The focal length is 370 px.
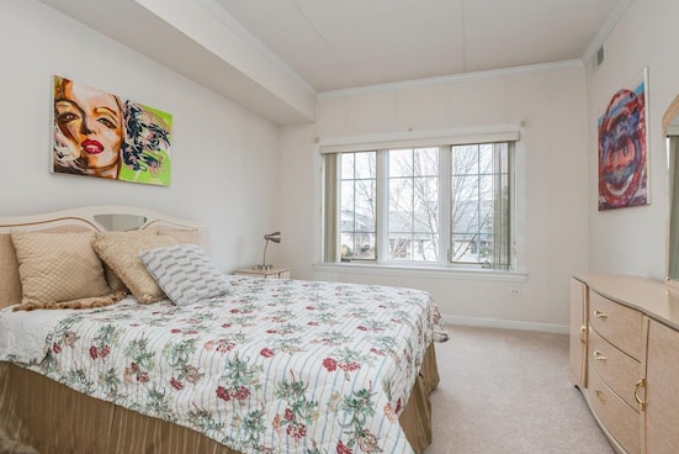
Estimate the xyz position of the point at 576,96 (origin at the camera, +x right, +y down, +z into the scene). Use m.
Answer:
(2.31, -1.27, 3.60)

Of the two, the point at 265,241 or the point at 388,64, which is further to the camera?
the point at 265,241

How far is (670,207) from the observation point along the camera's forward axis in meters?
2.05

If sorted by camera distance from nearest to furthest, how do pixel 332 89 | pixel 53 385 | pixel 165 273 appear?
1. pixel 53 385
2. pixel 165 273
3. pixel 332 89

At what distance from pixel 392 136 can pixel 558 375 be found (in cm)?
277

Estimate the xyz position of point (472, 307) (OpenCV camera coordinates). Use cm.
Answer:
(142, 86, 393)

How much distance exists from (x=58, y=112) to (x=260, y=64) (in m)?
1.69

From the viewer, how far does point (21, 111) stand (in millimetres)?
2065

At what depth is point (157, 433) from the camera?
55.4 inches

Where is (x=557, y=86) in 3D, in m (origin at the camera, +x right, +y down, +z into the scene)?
(2.17, -1.39, 3.66)

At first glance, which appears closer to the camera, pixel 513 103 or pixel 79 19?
pixel 79 19

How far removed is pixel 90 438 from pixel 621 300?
2.44 m

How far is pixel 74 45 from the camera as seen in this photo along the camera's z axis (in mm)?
2322

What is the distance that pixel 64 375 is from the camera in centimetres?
156

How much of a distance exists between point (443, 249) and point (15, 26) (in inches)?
153

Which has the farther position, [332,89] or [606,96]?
[332,89]

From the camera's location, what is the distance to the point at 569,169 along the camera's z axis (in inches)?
142

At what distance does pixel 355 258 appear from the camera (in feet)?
14.6

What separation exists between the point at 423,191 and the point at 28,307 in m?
3.56

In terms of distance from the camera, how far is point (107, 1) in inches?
83.8

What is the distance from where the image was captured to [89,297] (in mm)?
1986

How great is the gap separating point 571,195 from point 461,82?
1.61 m

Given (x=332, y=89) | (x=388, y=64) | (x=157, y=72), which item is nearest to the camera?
(x=157, y=72)
